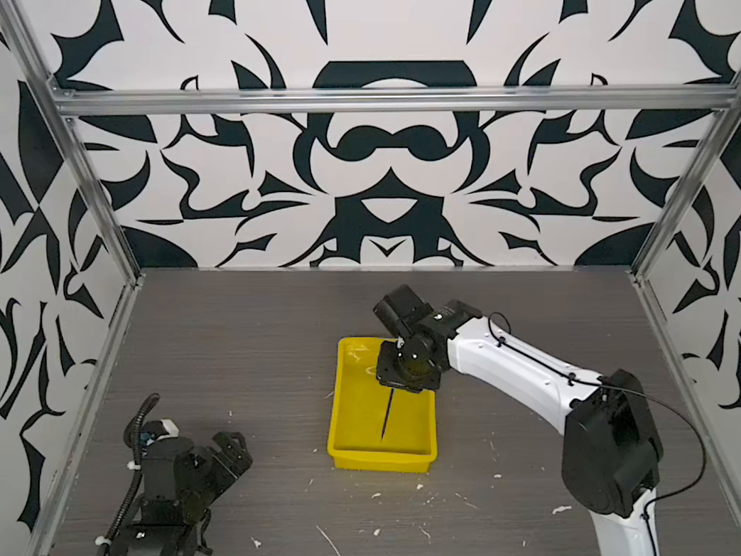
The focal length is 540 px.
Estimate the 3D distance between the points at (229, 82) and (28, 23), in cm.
32.1
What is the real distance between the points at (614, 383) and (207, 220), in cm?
90.9
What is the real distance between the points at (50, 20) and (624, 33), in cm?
93.6
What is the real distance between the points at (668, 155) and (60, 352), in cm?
123.4
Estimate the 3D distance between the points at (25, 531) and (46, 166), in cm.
65.1
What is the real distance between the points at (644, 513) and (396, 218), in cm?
77.9
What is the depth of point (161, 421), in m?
0.786
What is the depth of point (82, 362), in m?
1.081
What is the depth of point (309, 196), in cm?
112.8
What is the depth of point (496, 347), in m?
0.628
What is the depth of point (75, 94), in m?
0.942
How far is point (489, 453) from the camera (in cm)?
95.1
